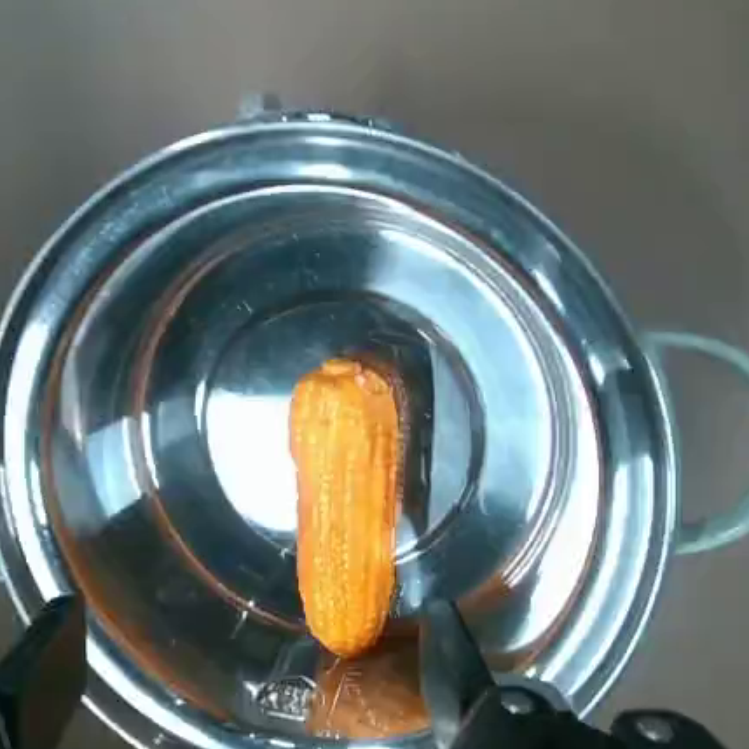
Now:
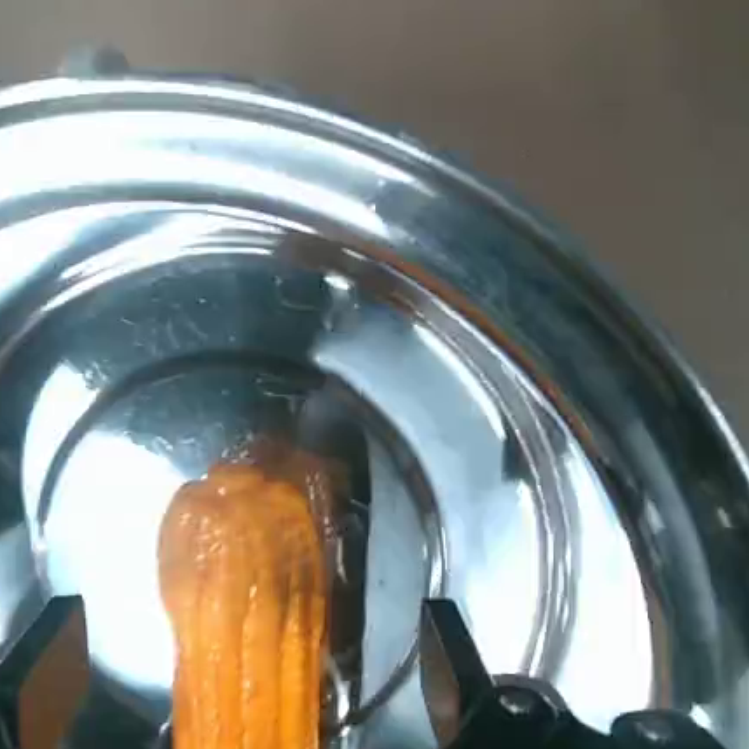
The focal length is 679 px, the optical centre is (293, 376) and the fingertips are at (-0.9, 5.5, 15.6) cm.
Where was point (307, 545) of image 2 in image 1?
[389, 411]
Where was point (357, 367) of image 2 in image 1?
[424, 299]
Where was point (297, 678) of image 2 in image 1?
[381, 496]
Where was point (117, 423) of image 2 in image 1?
[257, 338]
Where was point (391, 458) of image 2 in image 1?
[447, 360]
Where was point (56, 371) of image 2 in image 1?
[217, 304]
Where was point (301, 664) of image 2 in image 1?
[383, 487]
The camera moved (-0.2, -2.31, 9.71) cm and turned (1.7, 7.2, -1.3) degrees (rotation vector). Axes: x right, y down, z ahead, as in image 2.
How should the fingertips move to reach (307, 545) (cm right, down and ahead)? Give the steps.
Match in image 1: (389, 411)
Lens distortion: small
Corrected for the turn = (389, 411) rotated by (-1.7, -7.2, 1.3) degrees = (302, 432)
Shift in y = 432 − 545 = -113 px
Pixels from centre = 432 − 376 = 56 px
Depth = (focal length × move down − pixels from centre × move ahead) ÷ shift = (679 × (-2.31) − 56 × 9.71) ÷ (-113) = (-1568.49 − 543.76) ÷ (-113) = -2112.25 ÷ (-113) = 18.7 cm
Right of the camera = (x − centre x) × depth ÷ focal length = (307 − 293) × 18.7 ÷ 679 = 0.4 cm
Down from the camera = (y − centre y) × depth ÷ focal length = (545 − 376) × 18.7 ÷ 679 = 4.7 cm
Offset = (right, down, depth) − fingertips = (0.4, 4.7, 18.7) − (-0.9, 5.5, 15.6) = (1.3, -0.8, 3.1) cm
Would the fingertips close on that exact spot? no
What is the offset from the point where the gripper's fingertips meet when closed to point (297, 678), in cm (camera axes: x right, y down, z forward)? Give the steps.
Match in image 1: (381, 496)
Lens distortion: small
Corrected for the turn = (381, 496) rotated by (-1.7, -7.2, 1.3) degrees = (292, 517)
Shift in y = 517 − 678 = -161 px
Pixels from centre = 517 − 376 = 141 px
Depth = (focal length × move down − pixels from centre × move ahead) ÷ shift = (679 × (-2.31) − 141 × 9.71) ÷ (-161) = (-1568.49 − 1369.11) ÷ (-161) = -2937.6 ÷ (-161) = 18.2 cm
Right of the camera = (x − centre x) × depth ÷ focal length = (297 − 293) × 18.2 ÷ 679 = 0.1 cm
Down from the camera = (y − centre y) × depth ÷ focal length = (678 − 376) × 18.2 ÷ 679 = 8.1 cm
Offset = (right, down, depth) − fingertips = (0.1, 8.1, 18.2) − (-0.9, 5.5, 15.6) = (1.0, 2.6, 2.6) cm
Would the fingertips close on that exact spot? no
